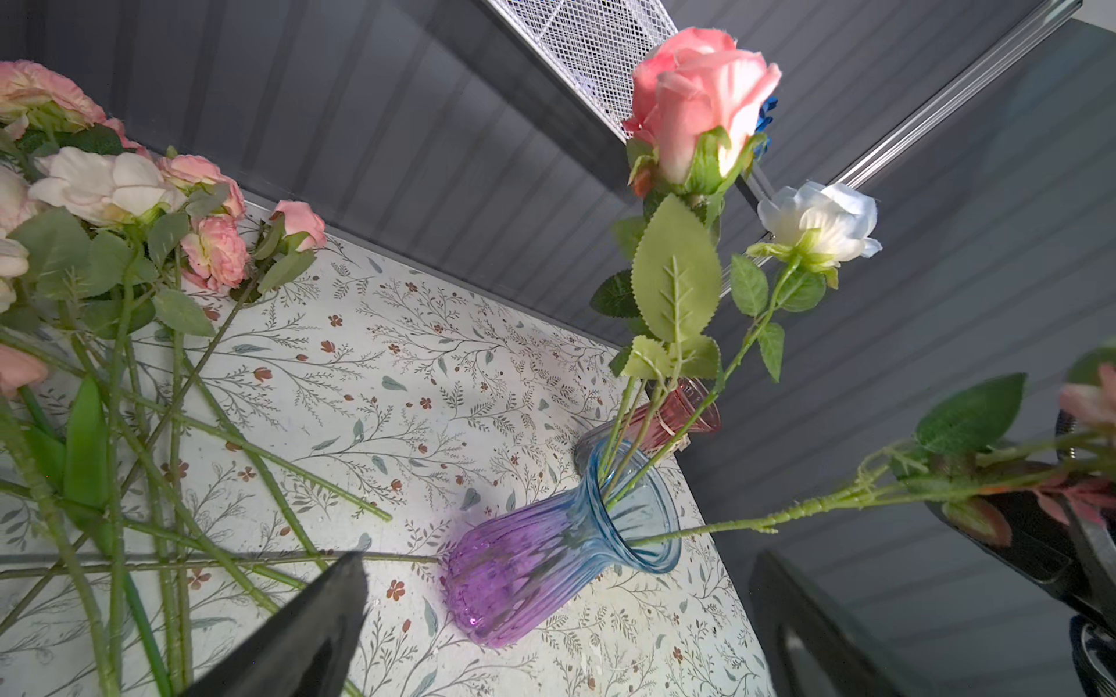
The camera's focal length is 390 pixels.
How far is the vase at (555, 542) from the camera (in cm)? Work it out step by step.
Real size ≈ 22.6 cm
Edges: (446, 592), (668, 491)
Size in pixels = sqrt((668 - 446)^2 + (592 - 491)^2) = 244 px
Distance = focal length * real size / size in pixels = 390 * 22.6 / 244 = 36.1 cm
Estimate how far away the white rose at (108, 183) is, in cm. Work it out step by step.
Real size ≈ 5.4 cm
Edges: (104, 225), (111, 155)
Size in pixels = sqrt((111 - 104)^2 + (225 - 155)^2) = 70 px
Distance = focal length * real size / size in pixels = 390 * 5.4 / 70 = 30.1 cm
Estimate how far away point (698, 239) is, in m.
0.18
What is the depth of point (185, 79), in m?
0.42
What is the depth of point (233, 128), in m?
0.46
